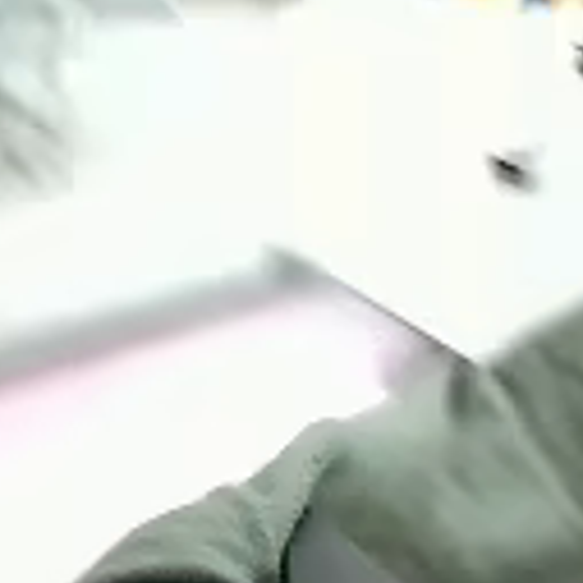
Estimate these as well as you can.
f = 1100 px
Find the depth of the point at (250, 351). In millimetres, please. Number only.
1344
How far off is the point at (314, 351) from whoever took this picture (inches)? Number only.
54.1
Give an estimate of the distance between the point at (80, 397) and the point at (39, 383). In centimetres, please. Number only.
5.0
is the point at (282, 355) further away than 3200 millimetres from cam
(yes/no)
no
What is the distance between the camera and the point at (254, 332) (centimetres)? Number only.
138.8
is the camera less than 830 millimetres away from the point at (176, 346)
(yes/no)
no
